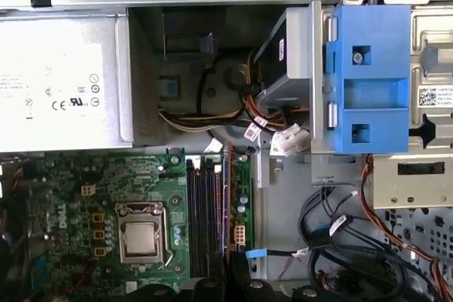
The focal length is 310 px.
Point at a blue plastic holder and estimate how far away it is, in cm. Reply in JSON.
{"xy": [368, 60], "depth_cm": 17.2}
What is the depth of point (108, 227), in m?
0.33
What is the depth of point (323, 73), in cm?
18.0
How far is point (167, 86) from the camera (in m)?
0.33
